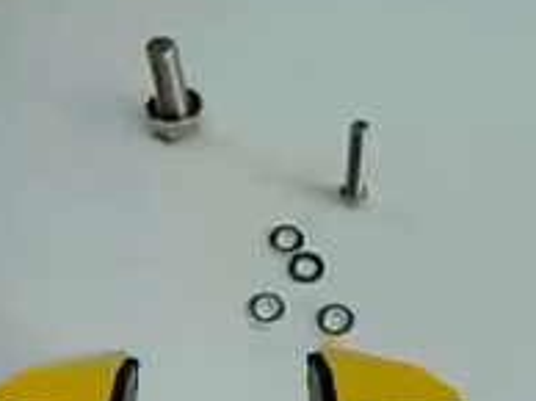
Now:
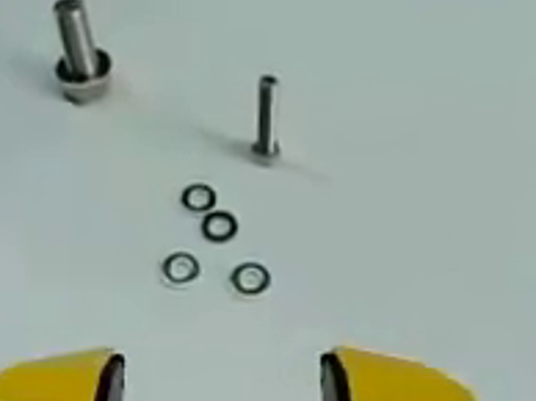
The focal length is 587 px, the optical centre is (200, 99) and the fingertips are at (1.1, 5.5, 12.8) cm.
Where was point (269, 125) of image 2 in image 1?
[358, 169]
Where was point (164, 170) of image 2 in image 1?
[252, 211]
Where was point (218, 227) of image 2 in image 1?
[304, 268]
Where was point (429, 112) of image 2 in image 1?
[512, 155]
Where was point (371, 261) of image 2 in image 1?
[452, 304]
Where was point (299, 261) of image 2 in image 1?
[382, 302]
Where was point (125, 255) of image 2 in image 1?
[212, 294]
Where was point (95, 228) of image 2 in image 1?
[182, 266]
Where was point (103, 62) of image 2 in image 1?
[194, 102]
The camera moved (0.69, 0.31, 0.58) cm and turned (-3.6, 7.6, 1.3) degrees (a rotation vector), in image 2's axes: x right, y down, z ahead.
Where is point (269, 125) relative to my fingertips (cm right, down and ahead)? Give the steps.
Same point in image 1: (358, 169)
Lens distortion: small
With the camera's turn undone = (358, 169) rotated by (3.6, -7.6, -1.3) degrees = (277, 128)
Parallax in x = 277 - 269 = 8 px, too small to triangulate
Depth ≈ 30.7 cm
Right of the camera = (x - centre x) × depth / focal length = (269 - 200) × 30.7 / 587 = 3.6 cm
Down from the camera = (y - centre y) × depth / focal length = (125 - 99) × 30.7 / 587 = 1.4 cm
From the fingertips = (right, down, depth) - fingertips = (3.6, 1.4, 30.7) - (1.1, 5.5, 12.8) = (2.5, -4.1, 17.9) cm
Between the fingers? no
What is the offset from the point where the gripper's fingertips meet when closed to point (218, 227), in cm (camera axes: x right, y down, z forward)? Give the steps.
Same point in image 1: (304, 268)
Lens distortion: small
With the camera's turn undone = (304, 268) rotated by (3.6, -7.6, -1.3) degrees = (227, 225)
Parallax in x = 227 - 218 = 9 px, too small to triangulate
Depth ≈ 30.0 cm
Right of the camera ≈ 0.9 cm
Down from the camera ≈ 6.7 cm
From the fingertips = (right, down, depth) - fingertips = (0.9, 6.7, 30.0) - (1.1, 5.5, 12.8) = (-0.2, 1.2, 17.2) cm
Between the fingers? no
